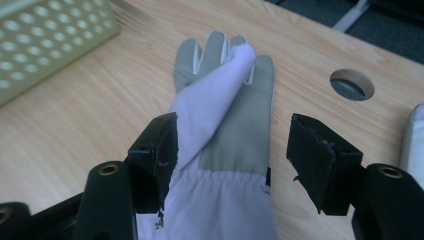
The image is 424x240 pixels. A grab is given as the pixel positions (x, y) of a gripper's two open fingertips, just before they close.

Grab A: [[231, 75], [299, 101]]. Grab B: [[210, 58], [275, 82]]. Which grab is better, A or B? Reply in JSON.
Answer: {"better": "B", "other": "finger_hits_object"}

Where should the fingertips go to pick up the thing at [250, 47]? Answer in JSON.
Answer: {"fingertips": [[199, 68], [263, 91]]}

